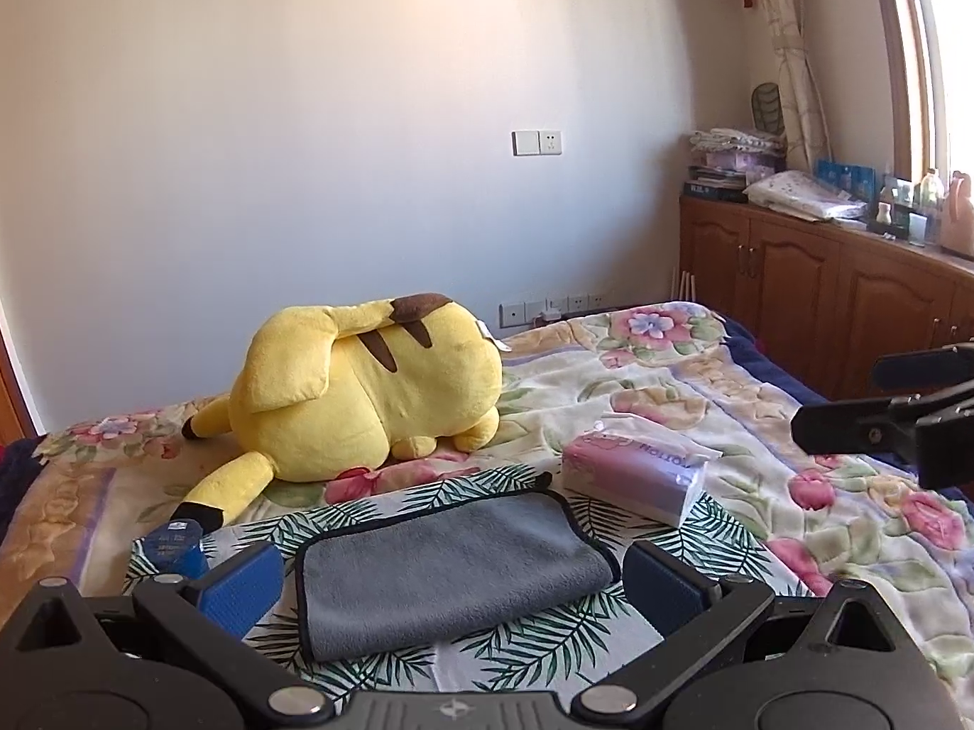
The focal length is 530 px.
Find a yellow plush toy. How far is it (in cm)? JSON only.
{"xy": [335, 391], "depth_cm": 67.3}
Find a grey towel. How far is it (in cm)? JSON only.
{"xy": [445, 574], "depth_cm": 49.7}
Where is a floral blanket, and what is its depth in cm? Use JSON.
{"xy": [828, 519], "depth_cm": 53.2}
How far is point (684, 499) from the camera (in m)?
0.518
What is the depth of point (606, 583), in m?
0.458
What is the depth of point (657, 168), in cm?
169.1
